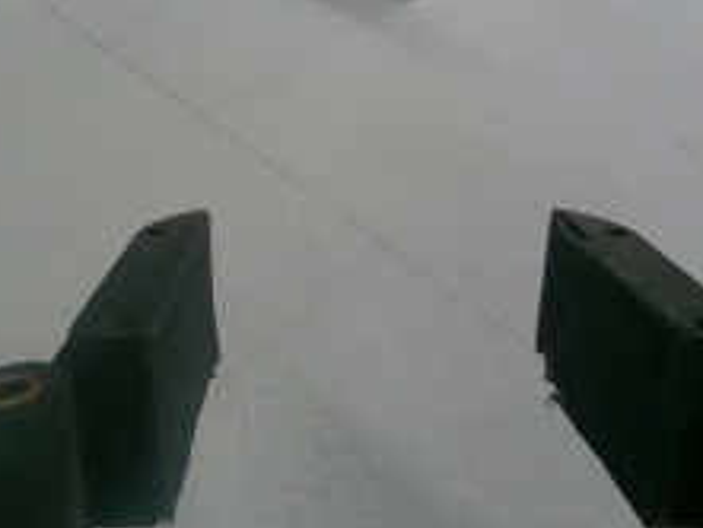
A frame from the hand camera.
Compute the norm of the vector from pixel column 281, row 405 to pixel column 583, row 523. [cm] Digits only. 7.1
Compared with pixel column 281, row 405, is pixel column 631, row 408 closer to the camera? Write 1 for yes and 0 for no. 1
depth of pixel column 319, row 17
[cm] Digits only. 25.1
